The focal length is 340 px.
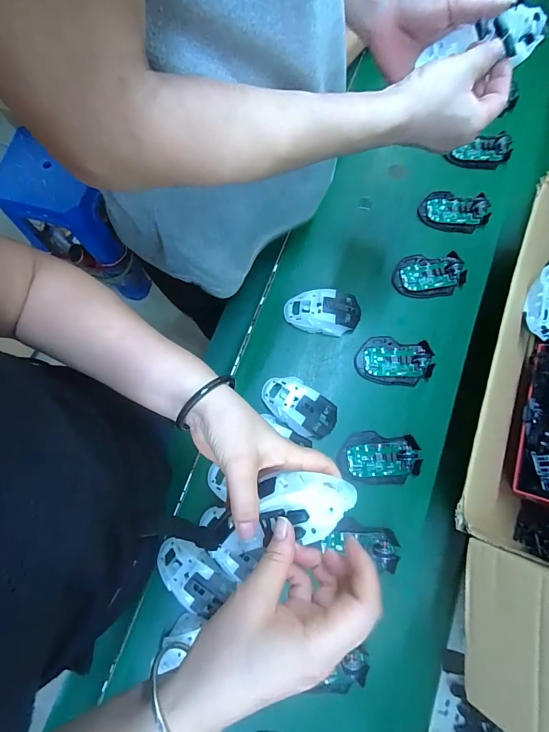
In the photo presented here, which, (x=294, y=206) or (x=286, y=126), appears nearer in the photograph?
(x=286, y=126)

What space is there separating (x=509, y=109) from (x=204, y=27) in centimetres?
66.9

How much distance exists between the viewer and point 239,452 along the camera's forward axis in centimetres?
25.1

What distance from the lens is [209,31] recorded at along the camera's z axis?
0.249 metres

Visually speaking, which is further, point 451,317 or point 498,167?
point 498,167

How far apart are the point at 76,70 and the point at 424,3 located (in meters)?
0.380

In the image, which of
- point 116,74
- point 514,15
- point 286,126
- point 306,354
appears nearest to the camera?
point 116,74

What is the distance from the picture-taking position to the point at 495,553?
34.9 cm

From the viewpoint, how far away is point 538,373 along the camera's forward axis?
0.415 metres

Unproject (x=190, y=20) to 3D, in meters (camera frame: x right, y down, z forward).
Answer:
(-0.059, -0.239, 0.239)

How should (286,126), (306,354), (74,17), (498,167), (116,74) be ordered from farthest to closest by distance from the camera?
(498,167) > (306,354) > (286,126) > (116,74) > (74,17)

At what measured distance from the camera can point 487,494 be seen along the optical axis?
1.663ft

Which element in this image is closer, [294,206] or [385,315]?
[294,206]

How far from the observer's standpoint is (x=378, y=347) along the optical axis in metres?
0.538

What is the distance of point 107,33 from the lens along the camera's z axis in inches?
6.79

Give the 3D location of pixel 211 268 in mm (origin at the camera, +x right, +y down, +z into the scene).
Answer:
(-86, -133, 467)

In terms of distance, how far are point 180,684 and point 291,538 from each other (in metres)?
0.100

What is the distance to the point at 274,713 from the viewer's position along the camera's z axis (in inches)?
17.53

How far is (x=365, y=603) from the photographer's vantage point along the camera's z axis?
0.198 metres

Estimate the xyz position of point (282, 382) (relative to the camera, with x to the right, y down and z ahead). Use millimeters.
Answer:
(11, 24, 508)

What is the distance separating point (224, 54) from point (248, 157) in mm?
82

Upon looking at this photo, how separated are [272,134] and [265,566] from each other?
0.307m

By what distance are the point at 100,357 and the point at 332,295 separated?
0.349m
